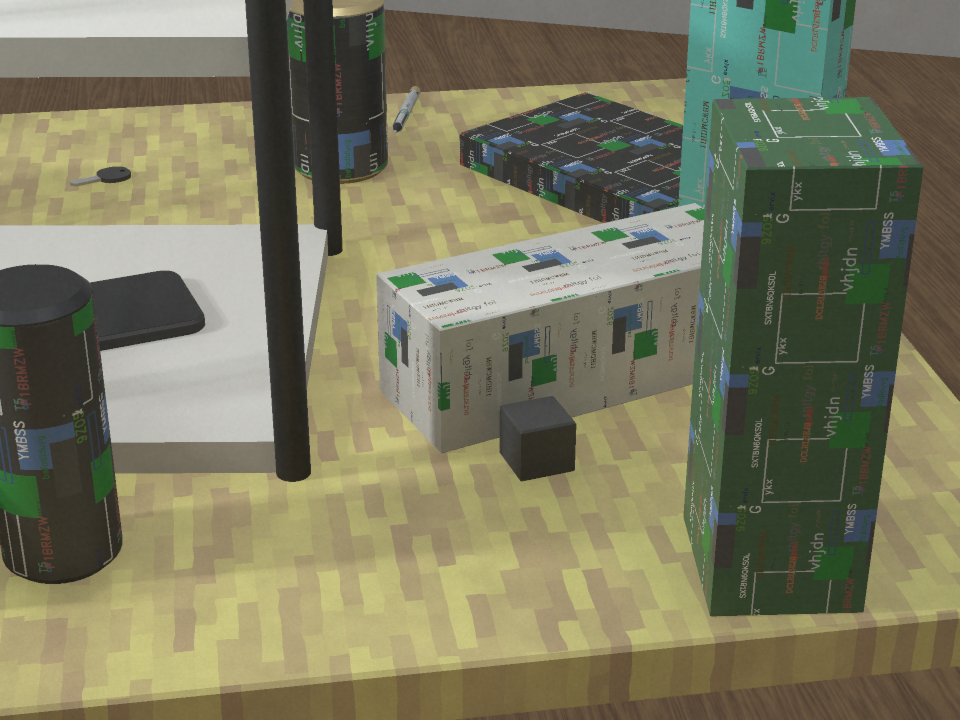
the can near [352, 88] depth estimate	111.3 centimetres.
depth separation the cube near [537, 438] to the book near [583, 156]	32.3 centimetres.
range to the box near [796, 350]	66.0 centimetres.
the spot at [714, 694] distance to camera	178.0 centimetres.
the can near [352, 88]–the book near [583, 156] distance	16.0 centimetres.
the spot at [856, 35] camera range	370.5 centimetres.
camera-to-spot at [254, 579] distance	74.4 centimetres.
